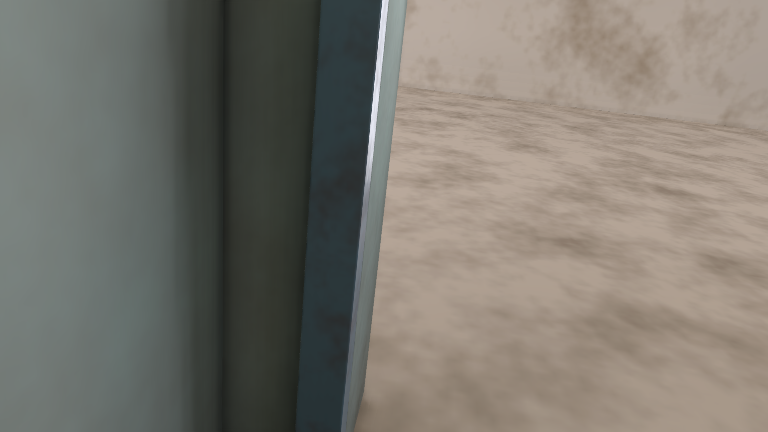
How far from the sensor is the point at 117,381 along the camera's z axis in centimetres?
31.4

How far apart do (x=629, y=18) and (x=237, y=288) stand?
161.90 inches

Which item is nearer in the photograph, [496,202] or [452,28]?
[496,202]

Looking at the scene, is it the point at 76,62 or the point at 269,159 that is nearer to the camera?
the point at 76,62

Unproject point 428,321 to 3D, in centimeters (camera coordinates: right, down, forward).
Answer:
(6.9, 16.4, 82.1)

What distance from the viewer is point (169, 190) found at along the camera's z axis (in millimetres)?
343

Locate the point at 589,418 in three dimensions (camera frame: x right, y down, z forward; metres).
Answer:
(0.251, 0.247, 0.645)

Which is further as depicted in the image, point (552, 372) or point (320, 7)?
point (552, 372)

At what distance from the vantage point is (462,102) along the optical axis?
359.5cm

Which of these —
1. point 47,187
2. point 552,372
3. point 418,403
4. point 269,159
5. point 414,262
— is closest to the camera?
point 47,187

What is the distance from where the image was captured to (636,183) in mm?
1859

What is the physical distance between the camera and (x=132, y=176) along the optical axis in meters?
0.30

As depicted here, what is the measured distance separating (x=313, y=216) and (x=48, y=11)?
20.9cm

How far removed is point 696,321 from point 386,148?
72.7cm

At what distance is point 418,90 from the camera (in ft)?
13.22

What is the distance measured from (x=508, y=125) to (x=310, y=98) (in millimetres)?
2567

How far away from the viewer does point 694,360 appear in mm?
796

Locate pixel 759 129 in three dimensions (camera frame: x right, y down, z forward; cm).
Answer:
(278.5, -64.1, 392.2)

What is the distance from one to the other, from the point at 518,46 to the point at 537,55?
6.20 inches

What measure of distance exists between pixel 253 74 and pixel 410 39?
3.85m

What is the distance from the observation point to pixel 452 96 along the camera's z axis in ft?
12.74

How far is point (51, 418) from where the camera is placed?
0.26 meters

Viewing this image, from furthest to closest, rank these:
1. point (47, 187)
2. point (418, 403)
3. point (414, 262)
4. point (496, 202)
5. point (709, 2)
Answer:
point (709, 2) → point (496, 202) → point (414, 262) → point (418, 403) → point (47, 187)
